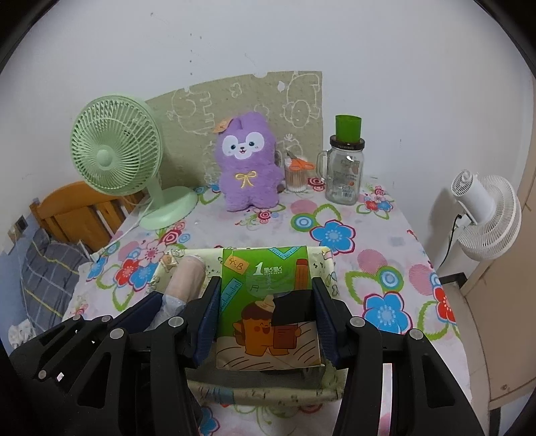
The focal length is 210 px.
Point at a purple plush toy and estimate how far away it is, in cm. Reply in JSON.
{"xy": [247, 160], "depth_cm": 40.1}
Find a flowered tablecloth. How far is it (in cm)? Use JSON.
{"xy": [335, 234], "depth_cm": 36.2}
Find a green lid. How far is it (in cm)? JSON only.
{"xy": [348, 129], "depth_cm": 32.9}
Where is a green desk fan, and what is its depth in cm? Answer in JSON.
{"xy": [118, 157], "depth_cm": 27.7}
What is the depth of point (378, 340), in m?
0.061
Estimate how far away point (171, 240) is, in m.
0.399
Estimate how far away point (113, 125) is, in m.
0.244
